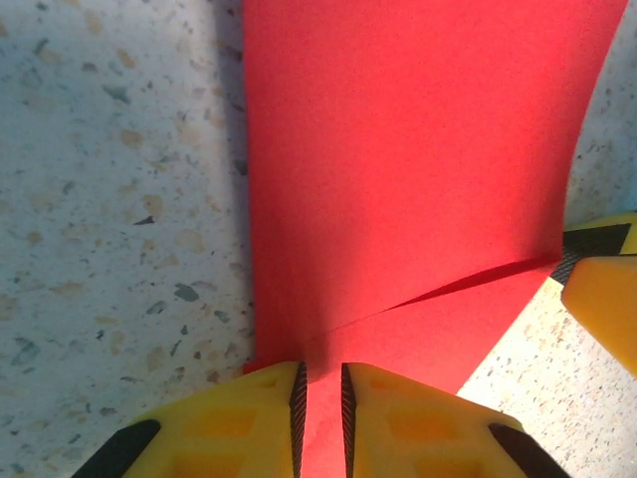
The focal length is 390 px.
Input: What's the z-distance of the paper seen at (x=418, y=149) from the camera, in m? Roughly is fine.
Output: 0.09m
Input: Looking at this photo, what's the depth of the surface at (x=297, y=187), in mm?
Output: 75mm
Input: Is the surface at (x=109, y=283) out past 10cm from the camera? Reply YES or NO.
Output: NO
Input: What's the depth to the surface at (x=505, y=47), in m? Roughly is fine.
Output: 0.09m
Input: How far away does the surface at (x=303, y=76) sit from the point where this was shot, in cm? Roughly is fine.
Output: 7cm
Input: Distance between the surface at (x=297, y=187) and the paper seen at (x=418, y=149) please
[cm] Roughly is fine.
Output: 3cm
